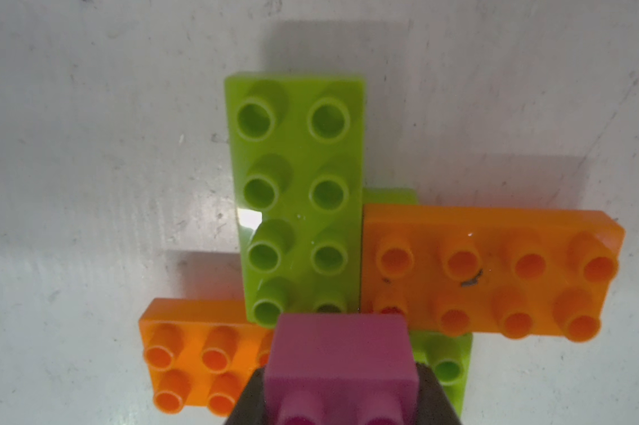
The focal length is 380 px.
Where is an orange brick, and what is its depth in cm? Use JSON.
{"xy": [490, 270], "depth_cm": 9.9}
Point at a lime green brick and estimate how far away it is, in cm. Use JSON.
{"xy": [299, 194], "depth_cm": 9.5}
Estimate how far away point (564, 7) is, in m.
0.095
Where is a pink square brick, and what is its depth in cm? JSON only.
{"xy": [338, 364], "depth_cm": 8.1}
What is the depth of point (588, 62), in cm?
9.9
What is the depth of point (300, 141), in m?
0.090
